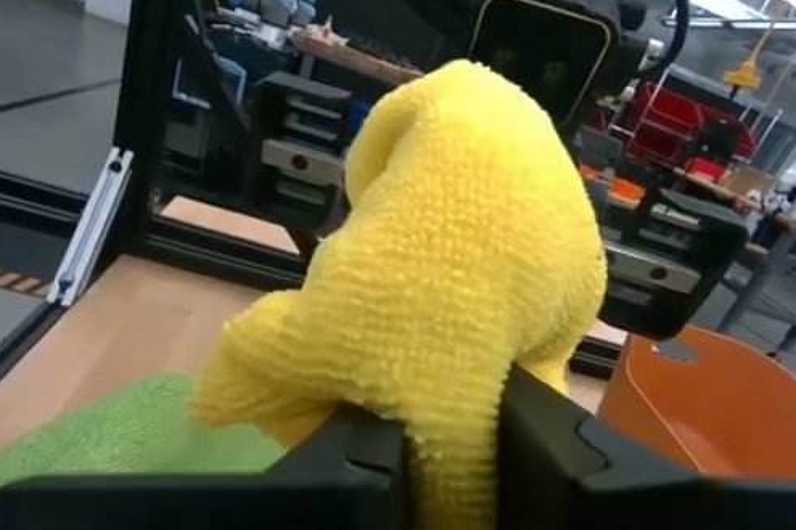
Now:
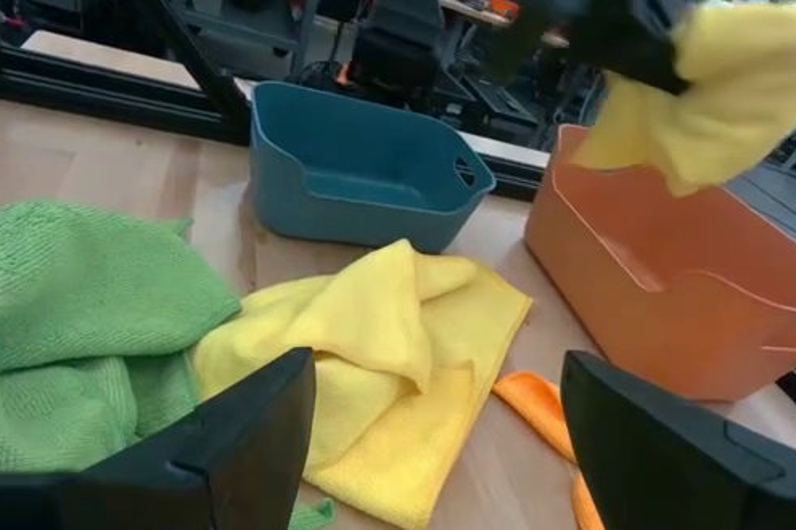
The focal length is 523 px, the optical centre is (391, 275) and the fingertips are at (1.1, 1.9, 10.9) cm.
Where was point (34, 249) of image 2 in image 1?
[161, 422]
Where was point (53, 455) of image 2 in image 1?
out of view
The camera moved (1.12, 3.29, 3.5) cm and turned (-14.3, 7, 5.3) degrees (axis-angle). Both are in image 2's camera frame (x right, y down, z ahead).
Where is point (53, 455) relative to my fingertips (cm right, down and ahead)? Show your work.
Match in image 1: out of view, so can't triangulate
Estimated depth ≈ 18.3 cm
Right of the camera ≈ -12.0 cm
Down from the camera ≈ 6.4 cm
From the fingertips = (right, down, depth) - fingertips = (-12.0, 6.4, 18.3) - (1.1, 1.9, 10.9) = (-13.1, 4.5, 7.4) cm
Between the fingers? no
